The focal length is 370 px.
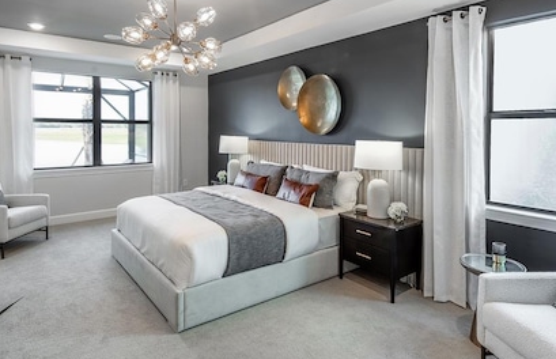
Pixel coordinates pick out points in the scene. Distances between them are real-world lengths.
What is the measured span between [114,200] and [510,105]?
5662 mm

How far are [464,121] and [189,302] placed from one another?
8.45ft

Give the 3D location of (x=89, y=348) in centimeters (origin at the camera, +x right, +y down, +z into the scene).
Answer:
(-126, 111, 259)

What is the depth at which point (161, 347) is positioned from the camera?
261 cm

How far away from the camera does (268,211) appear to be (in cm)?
355

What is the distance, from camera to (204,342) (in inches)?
106

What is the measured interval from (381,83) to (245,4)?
5.37 ft

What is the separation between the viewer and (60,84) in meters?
5.63

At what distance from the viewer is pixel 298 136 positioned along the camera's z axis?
5.04 m

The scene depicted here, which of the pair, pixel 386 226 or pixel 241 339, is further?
pixel 386 226

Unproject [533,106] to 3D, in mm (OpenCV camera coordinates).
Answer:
(2023, -585, 2905)

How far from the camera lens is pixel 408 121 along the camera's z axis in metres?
3.64

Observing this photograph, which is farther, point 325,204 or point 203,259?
point 325,204

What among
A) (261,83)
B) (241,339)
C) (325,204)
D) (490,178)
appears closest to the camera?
(241,339)

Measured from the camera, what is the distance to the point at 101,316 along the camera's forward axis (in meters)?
3.01

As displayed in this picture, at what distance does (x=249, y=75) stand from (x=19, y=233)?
3703 millimetres

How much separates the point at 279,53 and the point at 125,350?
12.9 feet

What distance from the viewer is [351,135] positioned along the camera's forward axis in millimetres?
4291

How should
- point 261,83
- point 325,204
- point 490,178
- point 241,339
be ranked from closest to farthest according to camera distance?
point 241,339, point 490,178, point 325,204, point 261,83

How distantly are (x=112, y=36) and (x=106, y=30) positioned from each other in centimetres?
24

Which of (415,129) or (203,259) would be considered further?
(415,129)

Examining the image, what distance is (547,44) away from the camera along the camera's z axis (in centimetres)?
281

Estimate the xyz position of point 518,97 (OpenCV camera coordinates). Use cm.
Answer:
(197, -68, 299)
